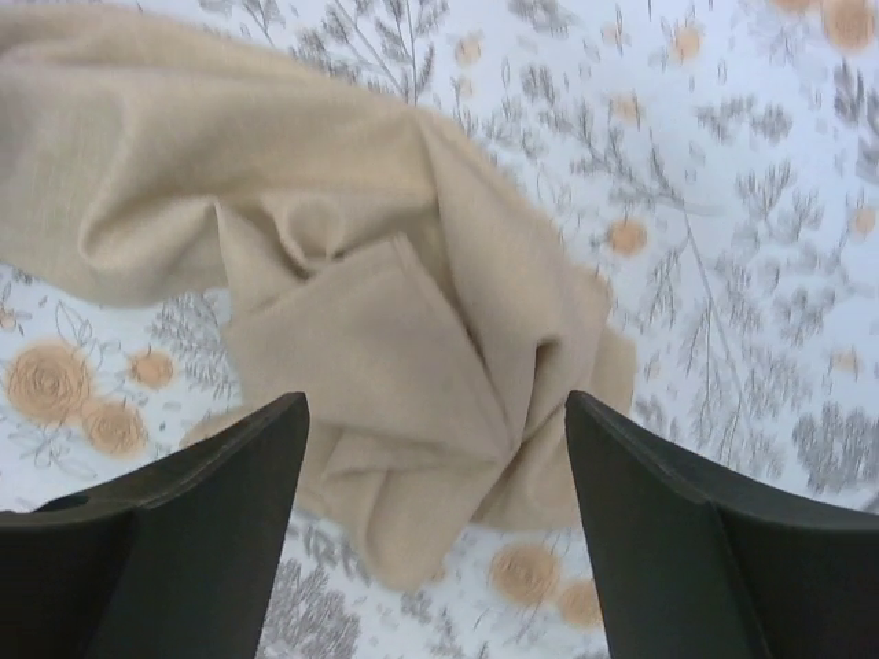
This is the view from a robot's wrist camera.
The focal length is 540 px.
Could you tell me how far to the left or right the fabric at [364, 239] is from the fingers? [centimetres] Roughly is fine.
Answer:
About 3 centimetres left.
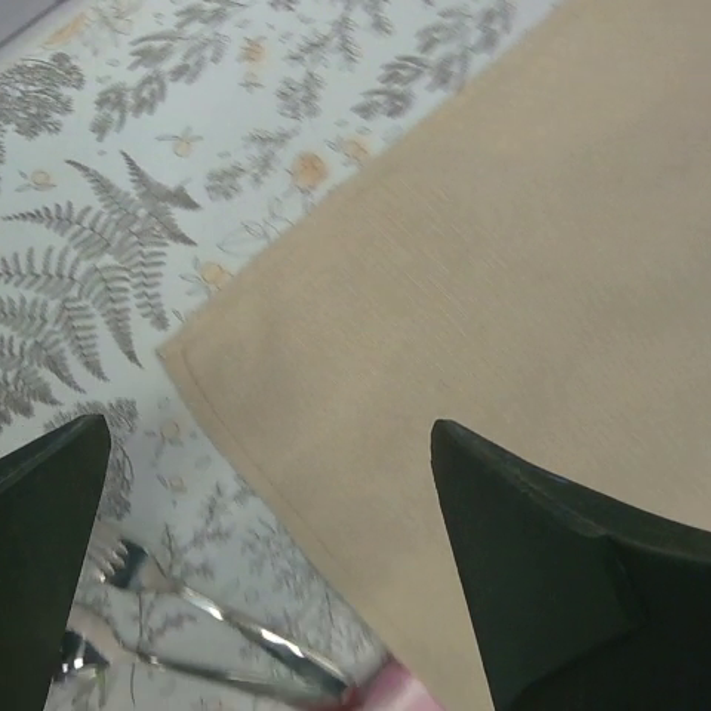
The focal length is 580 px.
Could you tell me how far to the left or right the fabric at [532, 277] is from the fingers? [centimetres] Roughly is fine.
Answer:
About 13 centimetres right.
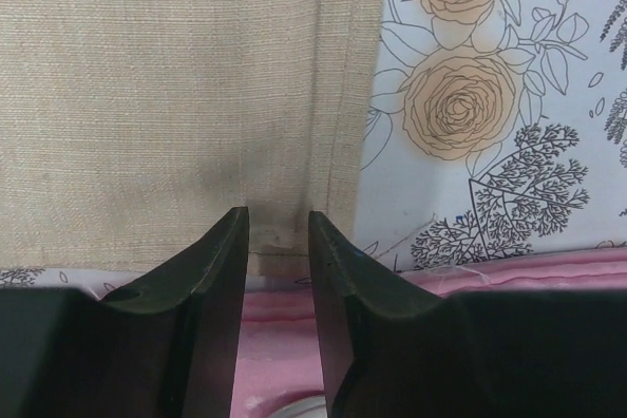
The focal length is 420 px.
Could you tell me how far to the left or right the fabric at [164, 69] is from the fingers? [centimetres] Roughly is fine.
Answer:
About 4 centimetres left.
